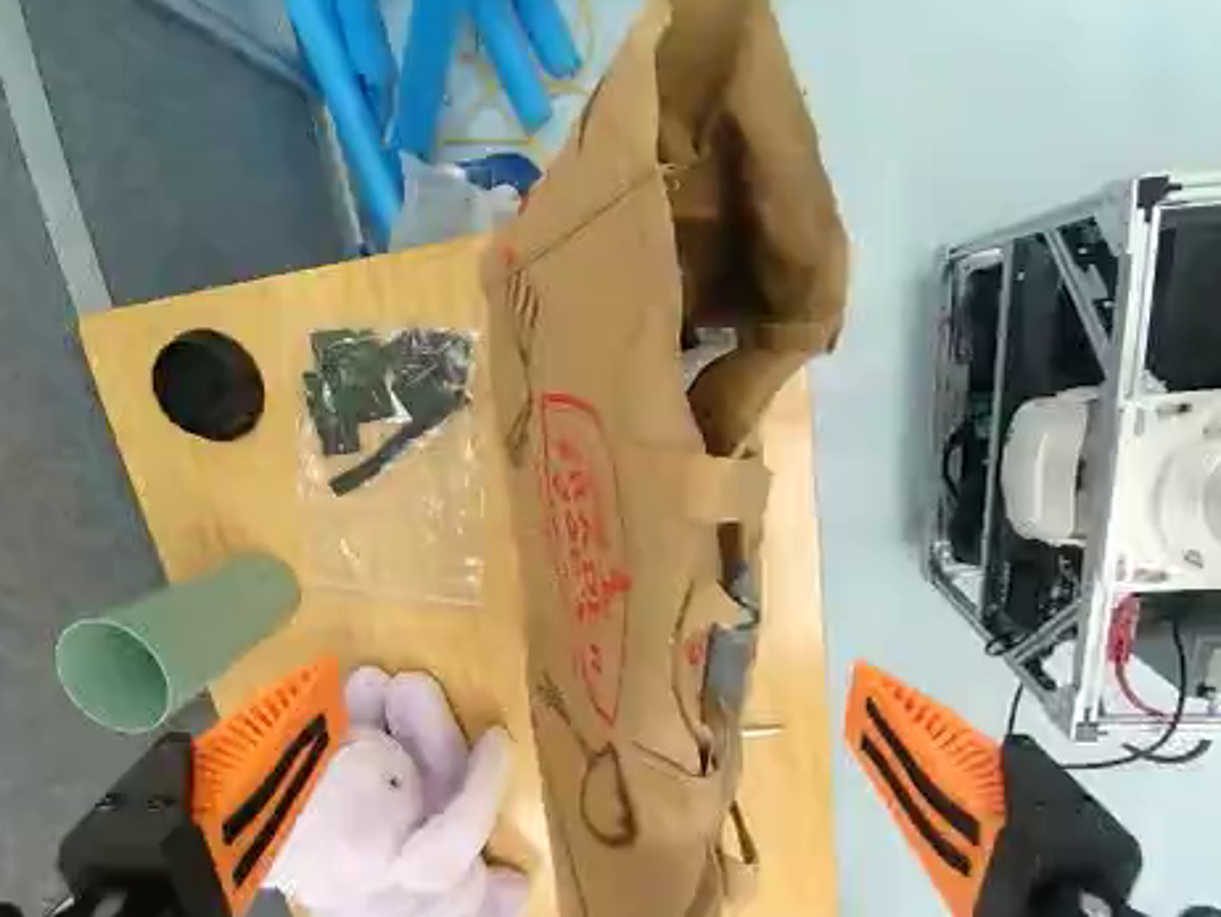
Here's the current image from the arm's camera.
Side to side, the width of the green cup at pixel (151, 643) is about eighty millimetres.
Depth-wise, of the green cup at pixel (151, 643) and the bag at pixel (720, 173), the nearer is the bag.
